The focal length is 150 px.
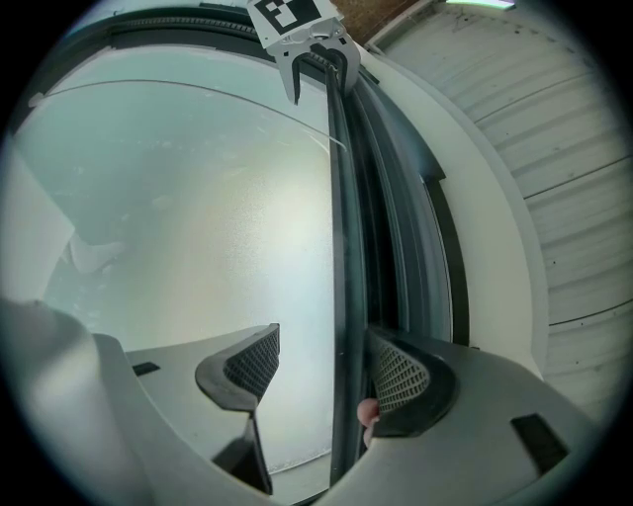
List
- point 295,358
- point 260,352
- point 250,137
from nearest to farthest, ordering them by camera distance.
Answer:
point 260,352
point 295,358
point 250,137

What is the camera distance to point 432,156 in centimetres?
52.8

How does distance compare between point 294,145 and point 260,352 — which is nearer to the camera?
point 260,352

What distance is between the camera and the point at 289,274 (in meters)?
0.157

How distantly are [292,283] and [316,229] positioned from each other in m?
0.074

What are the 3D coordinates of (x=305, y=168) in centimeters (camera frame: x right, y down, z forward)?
(-2.1, -12.6, 20.4)

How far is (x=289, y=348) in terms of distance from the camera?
0.444ft

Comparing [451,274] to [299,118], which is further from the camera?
[451,274]

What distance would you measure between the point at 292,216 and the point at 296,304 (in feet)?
0.340

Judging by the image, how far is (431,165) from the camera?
1.859 ft

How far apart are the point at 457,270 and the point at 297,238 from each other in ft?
2.425

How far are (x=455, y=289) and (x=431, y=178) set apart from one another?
0.570m

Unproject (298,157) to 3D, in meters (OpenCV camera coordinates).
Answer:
(-0.032, -0.146, 0.204)

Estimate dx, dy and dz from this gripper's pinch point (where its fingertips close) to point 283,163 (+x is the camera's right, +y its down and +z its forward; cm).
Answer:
(-4.5, -18.2, 8.6)

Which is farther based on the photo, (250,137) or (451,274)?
(451,274)

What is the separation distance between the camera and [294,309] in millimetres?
149

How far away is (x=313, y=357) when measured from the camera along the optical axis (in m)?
0.143

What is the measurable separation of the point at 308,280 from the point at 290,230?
62 millimetres

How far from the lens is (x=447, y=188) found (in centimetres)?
60.4

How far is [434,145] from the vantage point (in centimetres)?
65.5

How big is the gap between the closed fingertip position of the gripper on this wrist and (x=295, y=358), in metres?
0.065

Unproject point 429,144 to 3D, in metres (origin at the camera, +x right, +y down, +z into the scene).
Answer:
(0.691, -0.679, 0.682)

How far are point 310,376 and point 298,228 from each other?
6.70 inches

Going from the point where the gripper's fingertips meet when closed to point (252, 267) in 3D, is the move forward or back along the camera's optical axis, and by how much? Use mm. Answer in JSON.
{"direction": "forward", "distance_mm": 39}

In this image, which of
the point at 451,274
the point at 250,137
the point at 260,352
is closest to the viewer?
the point at 260,352

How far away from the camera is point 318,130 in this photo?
0.235 metres

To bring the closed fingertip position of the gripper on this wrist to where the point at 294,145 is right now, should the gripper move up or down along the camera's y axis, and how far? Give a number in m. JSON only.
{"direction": "up", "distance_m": 0.225}
